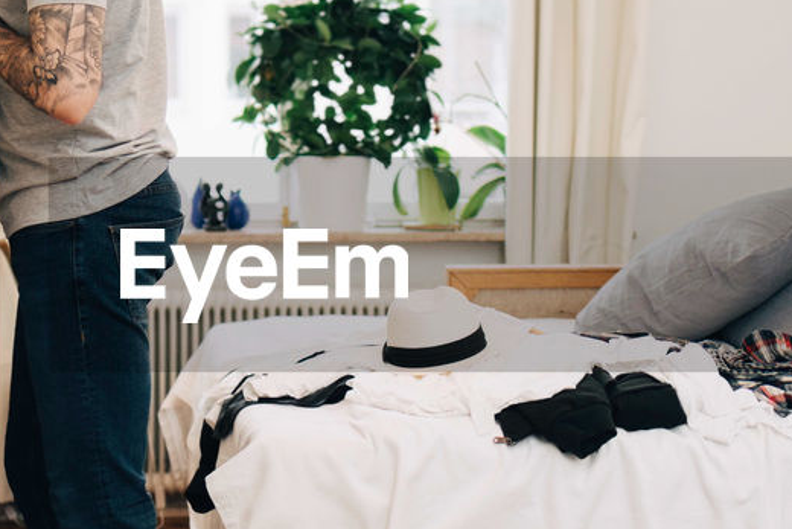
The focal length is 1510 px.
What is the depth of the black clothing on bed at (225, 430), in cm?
231.2
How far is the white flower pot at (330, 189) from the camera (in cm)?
407.4
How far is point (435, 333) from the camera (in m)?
2.643
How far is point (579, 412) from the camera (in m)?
2.105
